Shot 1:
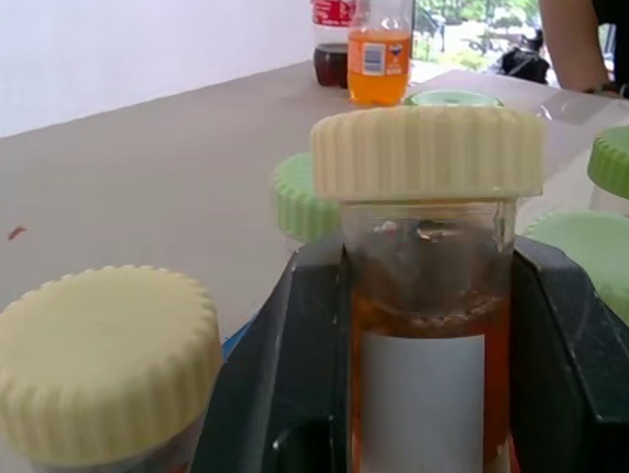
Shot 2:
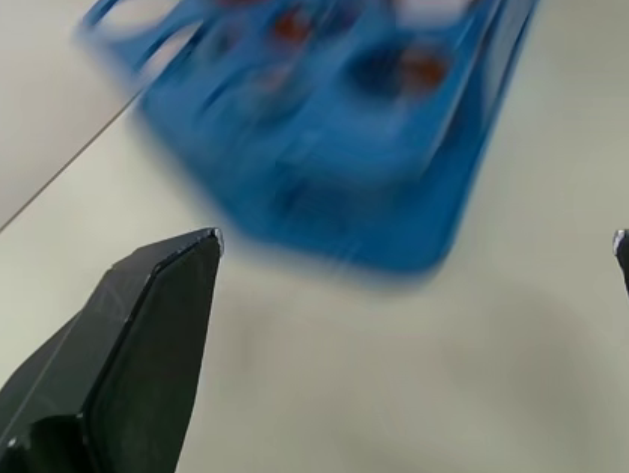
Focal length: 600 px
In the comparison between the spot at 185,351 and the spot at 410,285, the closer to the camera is the spot at 185,351.
